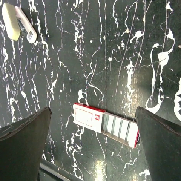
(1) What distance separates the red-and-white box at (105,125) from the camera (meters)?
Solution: 0.252 m
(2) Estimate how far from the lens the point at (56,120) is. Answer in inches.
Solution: 13.5 in
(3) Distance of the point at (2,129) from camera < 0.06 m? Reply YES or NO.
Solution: NO
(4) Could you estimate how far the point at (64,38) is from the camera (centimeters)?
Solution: 29.2 cm
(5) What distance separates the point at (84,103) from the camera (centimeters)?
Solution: 28.6 cm
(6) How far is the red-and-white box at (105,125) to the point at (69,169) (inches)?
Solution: 6.8 in
